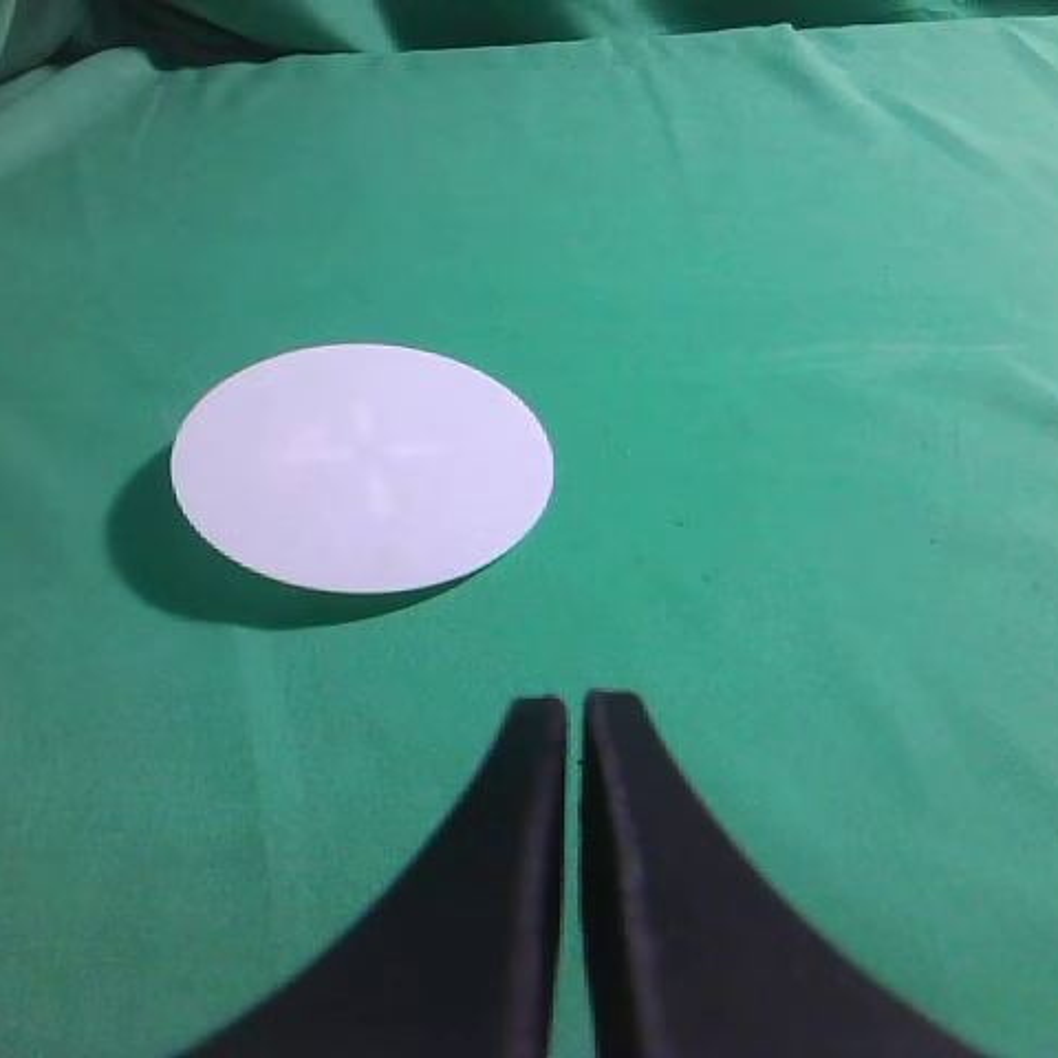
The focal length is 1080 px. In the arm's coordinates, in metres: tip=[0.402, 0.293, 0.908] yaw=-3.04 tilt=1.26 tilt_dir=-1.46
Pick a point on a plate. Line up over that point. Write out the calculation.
Plate: pixel (362, 466)
Spot straight below the gripper: below the image
Offset right in the image ~ -0.070 m
Offset up in the image ~ 0.201 m
Image right, in the arm's axes = (cos(yaw), sin(yaw)) = (cos(-3.04), sin(-3.04)) = (-0.995, -0.101)
Image up, in the arm's axes = (-sin(yaw), cos(yaw)) = (0.101, -0.995)
Move = offset right * image right + offset up * image up = -0.070 * (-0.995, -0.101) + 0.201 * (0.101, -0.995) = (0.090, -0.193) m
Target = tip + move = (0.402, 0.293) + (0.090, -0.193) = (0.492, 0.100) m
Distance to move = sqrt(0.090**2 + (-0.193)**2) = 0.213 m
Lined up already (within 0.02 m)? 0.213 >= 0.02, so no
